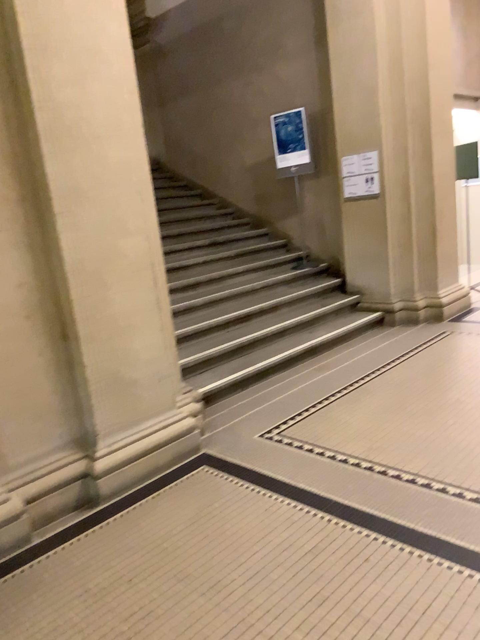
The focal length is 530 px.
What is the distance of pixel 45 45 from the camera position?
2.53 m

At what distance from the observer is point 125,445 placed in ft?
9.68

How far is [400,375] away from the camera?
4211mm

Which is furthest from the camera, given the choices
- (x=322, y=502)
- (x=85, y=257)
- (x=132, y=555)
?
(x=85, y=257)

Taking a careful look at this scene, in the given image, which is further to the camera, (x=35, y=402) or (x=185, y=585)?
(x=35, y=402)

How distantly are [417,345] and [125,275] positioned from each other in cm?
307

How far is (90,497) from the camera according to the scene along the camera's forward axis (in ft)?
9.27

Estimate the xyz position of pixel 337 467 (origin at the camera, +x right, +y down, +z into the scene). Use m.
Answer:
(0.53, 0.82, 2.90)

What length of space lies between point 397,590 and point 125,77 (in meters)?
2.79

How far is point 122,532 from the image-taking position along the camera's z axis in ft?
8.34

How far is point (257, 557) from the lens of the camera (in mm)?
2240

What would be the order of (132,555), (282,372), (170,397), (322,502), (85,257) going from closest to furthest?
(132,555), (322,502), (85,257), (170,397), (282,372)

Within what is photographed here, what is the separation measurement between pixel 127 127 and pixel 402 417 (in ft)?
7.93

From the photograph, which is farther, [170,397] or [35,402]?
[170,397]

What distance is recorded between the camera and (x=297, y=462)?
3.01 metres

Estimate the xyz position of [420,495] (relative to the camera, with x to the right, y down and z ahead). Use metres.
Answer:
(0.86, 0.85, 2.55)

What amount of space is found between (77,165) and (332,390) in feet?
8.04

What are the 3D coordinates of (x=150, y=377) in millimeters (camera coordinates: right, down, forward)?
(-534, 349, 3113)

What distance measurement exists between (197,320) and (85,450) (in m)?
2.28

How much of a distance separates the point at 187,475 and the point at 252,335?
2.06 meters

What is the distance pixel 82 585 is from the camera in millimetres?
2199

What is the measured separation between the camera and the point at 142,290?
3016 mm

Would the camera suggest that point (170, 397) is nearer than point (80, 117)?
No
